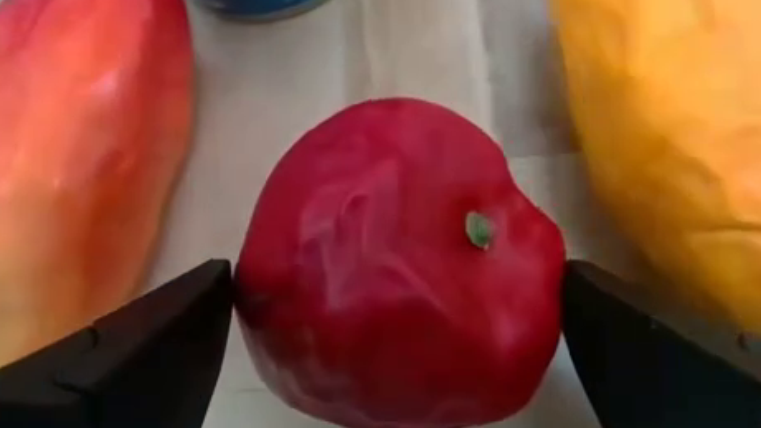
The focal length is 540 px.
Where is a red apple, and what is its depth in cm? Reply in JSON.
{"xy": [393, 265], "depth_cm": 8.5}
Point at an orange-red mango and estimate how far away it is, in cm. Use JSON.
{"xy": [56, 141], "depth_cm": 12.3}
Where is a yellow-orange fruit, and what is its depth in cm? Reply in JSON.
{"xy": [717, 124], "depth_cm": 9.9}
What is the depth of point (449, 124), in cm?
10.0
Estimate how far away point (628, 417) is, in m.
0.08
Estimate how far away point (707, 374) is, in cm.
6.8
